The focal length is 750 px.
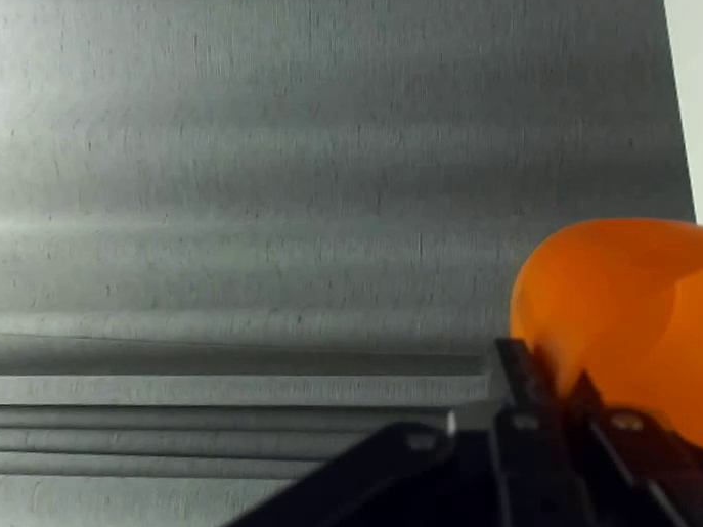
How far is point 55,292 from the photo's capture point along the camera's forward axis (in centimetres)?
136.0

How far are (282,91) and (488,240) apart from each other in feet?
1.619

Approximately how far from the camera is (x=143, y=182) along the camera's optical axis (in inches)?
55.71

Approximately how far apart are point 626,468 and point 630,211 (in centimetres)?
122.0

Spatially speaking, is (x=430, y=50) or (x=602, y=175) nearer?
(x=602, y=175)

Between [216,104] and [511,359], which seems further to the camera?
[216,104]

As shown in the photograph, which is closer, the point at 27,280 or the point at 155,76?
the point at 27,280

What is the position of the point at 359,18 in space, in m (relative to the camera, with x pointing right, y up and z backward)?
(0.017, 0.469, -1.463)

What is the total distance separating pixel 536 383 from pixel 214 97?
1.388 m

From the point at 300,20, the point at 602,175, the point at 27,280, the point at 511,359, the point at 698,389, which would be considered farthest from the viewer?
the point at 300,20

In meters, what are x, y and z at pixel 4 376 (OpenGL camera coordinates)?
(-0.577, -0.189, -1.279)

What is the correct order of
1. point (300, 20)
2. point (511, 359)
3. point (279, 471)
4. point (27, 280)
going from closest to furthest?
point (511, 359)
point (279, 471)
point (27, 280)
point (300, 20)

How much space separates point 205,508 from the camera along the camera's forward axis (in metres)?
1.143

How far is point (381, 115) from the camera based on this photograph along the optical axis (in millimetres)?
1384

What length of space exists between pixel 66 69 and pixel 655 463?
5.264 feet

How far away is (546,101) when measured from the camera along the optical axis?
1342 mm

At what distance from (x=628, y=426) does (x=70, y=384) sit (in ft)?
4.111

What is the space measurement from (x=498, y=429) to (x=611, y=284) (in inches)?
1.90

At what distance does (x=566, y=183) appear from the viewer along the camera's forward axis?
128.1 centimetres

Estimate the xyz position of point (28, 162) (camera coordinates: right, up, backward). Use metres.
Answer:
(-0.614, 0.192, -1.475)

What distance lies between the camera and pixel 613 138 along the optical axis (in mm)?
1299

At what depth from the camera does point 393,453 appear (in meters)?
0.115

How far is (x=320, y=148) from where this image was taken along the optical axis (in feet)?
4.529
